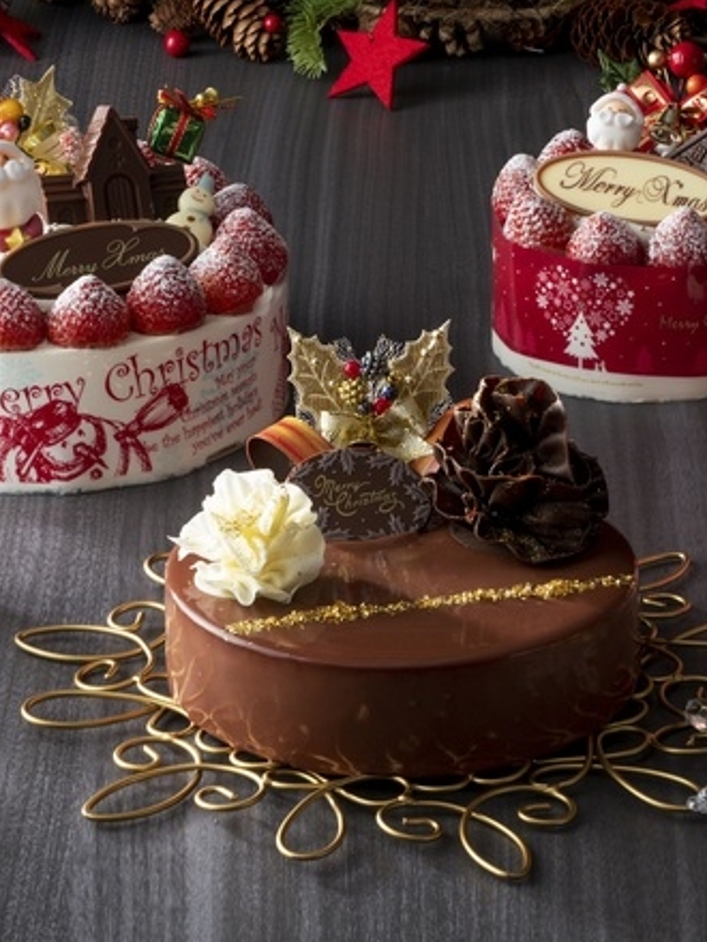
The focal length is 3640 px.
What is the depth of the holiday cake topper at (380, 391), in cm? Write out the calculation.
Endpoints: (289, 376), (450, 376)
Real size ≈ 5.5 cm
Size in the image = 450 − 289 = 161 px
Depth = focal length × real size ÷ size in the image = 3640 × 5.5 ÷ 161 = 124.3 cm
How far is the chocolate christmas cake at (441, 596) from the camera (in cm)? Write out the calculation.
Endpoints: (166, 576), (637, 576)
Real size ≈ 15.8 cm
Size in the image = 637 − 166 = 471 px
Depth = focal length × real size ÷ size in the image = 3640 × 15.8 ÷ 471 = 122.1 cm
